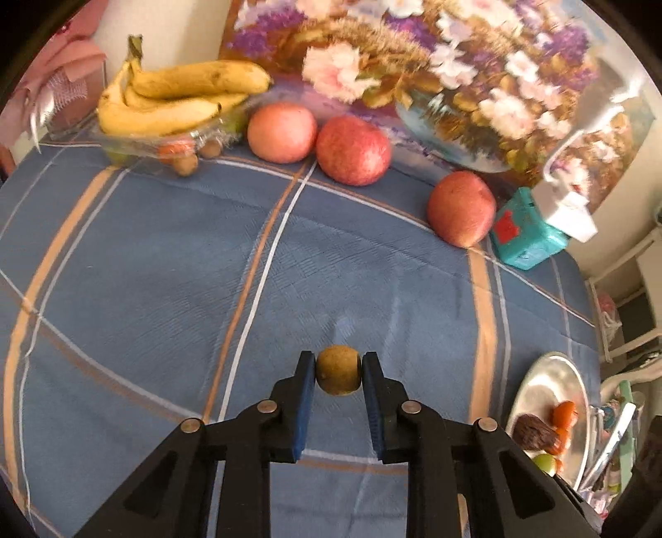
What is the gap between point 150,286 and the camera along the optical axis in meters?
0.148

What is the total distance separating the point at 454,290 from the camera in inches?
8.45

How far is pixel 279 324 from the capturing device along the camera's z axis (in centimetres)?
16.6

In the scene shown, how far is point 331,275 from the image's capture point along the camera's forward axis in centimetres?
18.9

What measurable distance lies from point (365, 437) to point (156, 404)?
0.139 m

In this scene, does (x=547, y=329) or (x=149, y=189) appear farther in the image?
(x=547, y=329)

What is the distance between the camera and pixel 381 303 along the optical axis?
19.0 cm

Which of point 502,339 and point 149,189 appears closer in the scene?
point 149,189

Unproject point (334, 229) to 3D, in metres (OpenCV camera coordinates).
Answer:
(0.000, -0.051, 0.207)

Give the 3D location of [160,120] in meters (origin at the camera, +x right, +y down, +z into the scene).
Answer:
(-0.152, -0.148, 0.145)

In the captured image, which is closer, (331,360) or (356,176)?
(331,360)

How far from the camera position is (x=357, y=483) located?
0.133m

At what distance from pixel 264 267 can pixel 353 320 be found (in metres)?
0.074

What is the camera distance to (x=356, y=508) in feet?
0.408

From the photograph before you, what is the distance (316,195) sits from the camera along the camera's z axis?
219 mm

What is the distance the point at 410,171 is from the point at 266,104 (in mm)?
185

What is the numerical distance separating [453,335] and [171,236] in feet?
0.800

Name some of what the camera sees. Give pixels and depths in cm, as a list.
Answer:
- small round yellow-brown fruit (337, 371): 11.0 cm
- teal box (525, 231): 22.5 cm
